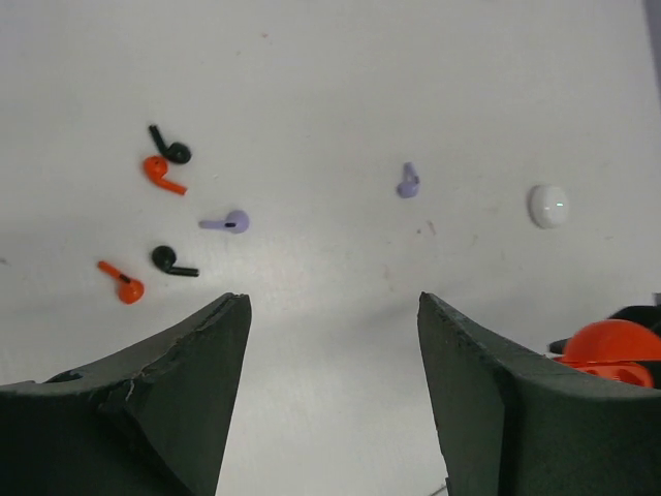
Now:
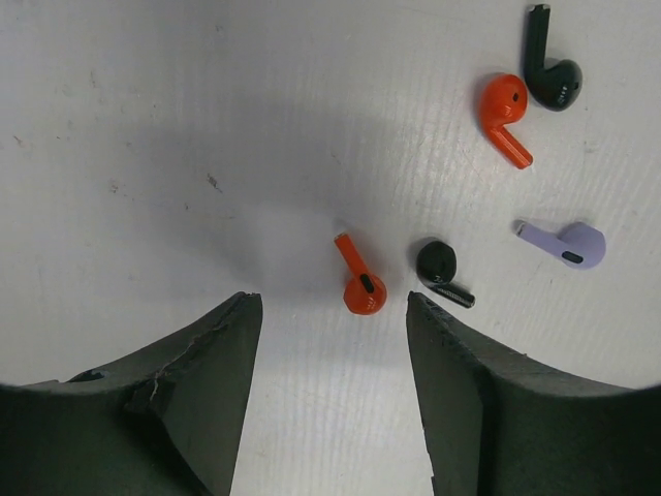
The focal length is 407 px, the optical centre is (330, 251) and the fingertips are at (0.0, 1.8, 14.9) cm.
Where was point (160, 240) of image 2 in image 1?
out of view
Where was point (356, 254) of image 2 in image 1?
[114, 269]
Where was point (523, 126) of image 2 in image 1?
[171, 175]
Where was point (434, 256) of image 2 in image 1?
[162, 255]
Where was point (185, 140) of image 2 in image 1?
out of view
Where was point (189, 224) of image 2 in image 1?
out of view
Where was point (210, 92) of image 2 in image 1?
out of view
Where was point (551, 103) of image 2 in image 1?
[179, 161]
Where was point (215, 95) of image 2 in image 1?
out of view
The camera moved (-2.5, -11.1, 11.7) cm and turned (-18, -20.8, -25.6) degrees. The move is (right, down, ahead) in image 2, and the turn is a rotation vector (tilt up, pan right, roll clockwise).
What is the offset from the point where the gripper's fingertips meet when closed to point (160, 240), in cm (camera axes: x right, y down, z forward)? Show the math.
Match in image 1: out of view, so can't triangulate
Depth: about 15.0 cm
Right of the camera = (x - centre x) * depth / focal length = (160 - 330) * 15.0 / 407 = -6.3 cm
Down from the camera = (y - centre y) * depth / focal length = (240 - 251) * 15.0 / 407 = -0.4 cm
From the fingertips = (right, down, depth) - fingertips = (-6.3, -0.4, 15.0) - (0.0, 1.8, 14.9) = (-6.3, -2.2, 0.1) cm
Between the fingers? no
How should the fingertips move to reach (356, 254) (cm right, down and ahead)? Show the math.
Match in image 1: (114, 269)
Lens distortion: small
Corrected for the turn = (114, 269) rotated by (18, 20.8, 25.6) degrees = (308, 86)
Disparity in y = 86 - 254 = -168 px
Pixels from centre = 86 - 251 = -165 px
Depth = (focal length * move down - pixels from centre * move ahead) / disparity = (407 * (-11.1) - (-165) * 11.7) / (-168) = (-4517.7 - (-1930.5)) / (-168) = -2587.2 / (-168) = 15.4 cm
Right of the camera = (x - centre x) * depth / focal length = (356 - 330) * 15.4 / 407 = 1.0 cm
Down from the camera = (y - centre y) * depth / focal length = (254 - 251) * 15.4 / 407 = 0.1 cm
From the fingertips = (right, down, depth) - fingertips = (1.0, 0.1, 15.4) - (0.0, 1.8, 14.9) = (1.0, -1.7, 0.5) cm
Between the fingers? no
